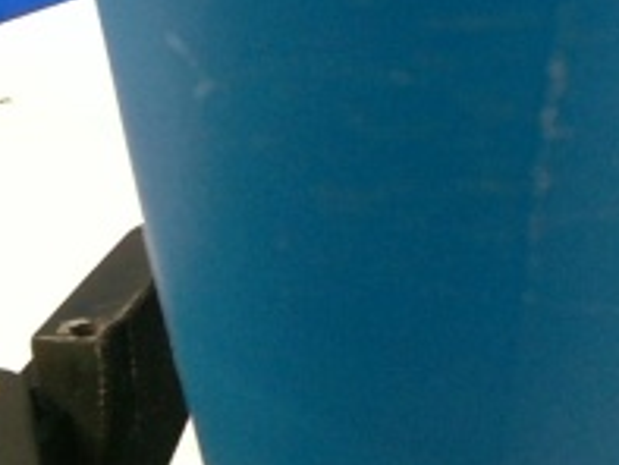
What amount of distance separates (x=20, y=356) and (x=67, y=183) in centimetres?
8.1

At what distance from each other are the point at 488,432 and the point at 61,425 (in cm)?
4.4

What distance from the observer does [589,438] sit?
0.05 metres

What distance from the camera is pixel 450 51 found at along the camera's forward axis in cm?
3.5

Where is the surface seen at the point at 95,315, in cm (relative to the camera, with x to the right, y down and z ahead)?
(-2.3, 0.9, 7.6)

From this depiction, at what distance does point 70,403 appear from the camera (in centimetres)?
7.2

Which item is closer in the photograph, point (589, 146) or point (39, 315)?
point (589, 146)

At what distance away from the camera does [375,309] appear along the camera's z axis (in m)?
0.05

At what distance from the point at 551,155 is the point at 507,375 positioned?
0.02m

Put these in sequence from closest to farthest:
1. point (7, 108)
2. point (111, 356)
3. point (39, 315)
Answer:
1. point (111, 356)
2. point (39, 315)
3. point (7, 108)

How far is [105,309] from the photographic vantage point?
77 millimetres

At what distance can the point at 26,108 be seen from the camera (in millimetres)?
295

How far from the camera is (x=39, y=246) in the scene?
0.726ft

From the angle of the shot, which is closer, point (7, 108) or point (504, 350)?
point (504, 350)

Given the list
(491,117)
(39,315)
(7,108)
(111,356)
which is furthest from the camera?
(7,108)

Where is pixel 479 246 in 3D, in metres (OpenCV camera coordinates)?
(0.010, 0.001, 0.041)

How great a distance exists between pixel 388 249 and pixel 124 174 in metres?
0.22

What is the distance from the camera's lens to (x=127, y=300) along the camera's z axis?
0.08 metres

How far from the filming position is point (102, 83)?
0.31 metres

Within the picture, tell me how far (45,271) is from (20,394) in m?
0.15

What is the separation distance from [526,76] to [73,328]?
0.06 meters

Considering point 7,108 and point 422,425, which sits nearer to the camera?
point 422,425

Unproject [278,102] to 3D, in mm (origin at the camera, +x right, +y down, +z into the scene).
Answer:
(-2, -8, 40)
